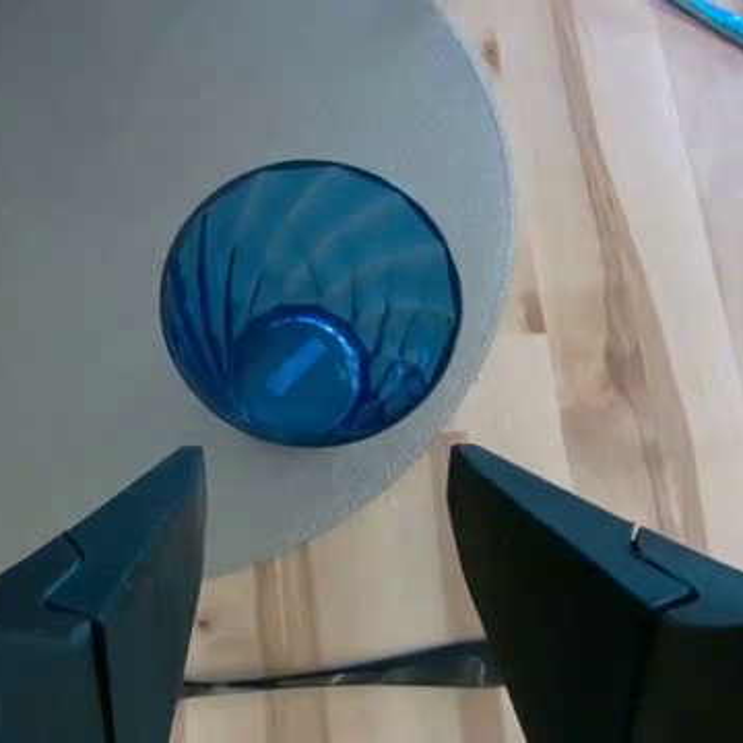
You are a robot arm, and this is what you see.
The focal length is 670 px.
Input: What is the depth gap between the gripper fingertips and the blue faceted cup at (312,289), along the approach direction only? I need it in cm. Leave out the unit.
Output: 19.4
